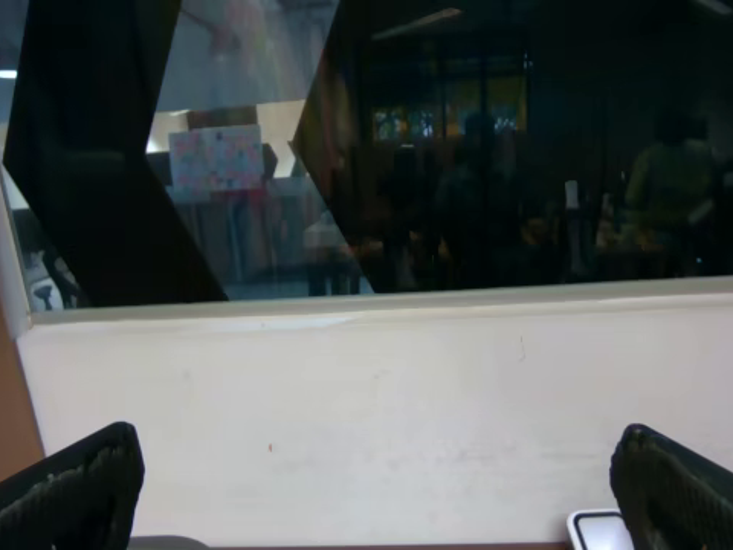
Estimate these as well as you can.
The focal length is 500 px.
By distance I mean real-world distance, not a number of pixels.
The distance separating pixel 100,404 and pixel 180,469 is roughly 15 cm.
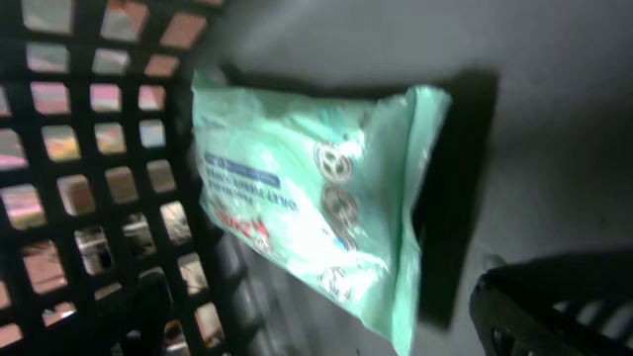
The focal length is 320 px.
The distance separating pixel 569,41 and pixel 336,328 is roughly 14 cm.
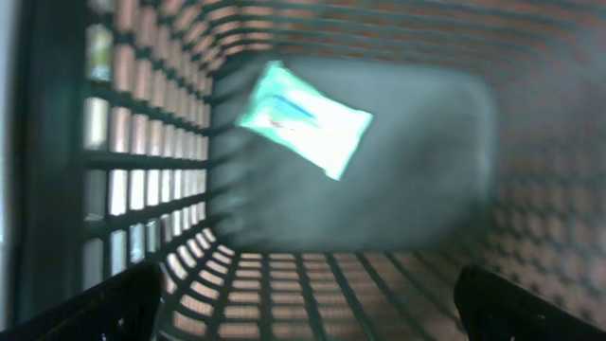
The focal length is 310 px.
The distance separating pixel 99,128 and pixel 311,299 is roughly 20 cm.
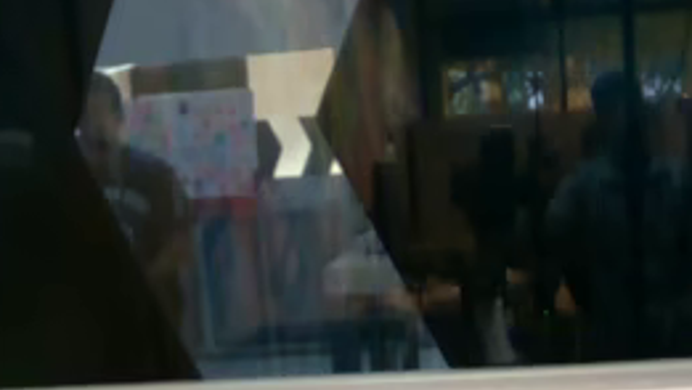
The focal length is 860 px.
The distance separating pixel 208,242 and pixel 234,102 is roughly 12 cm.
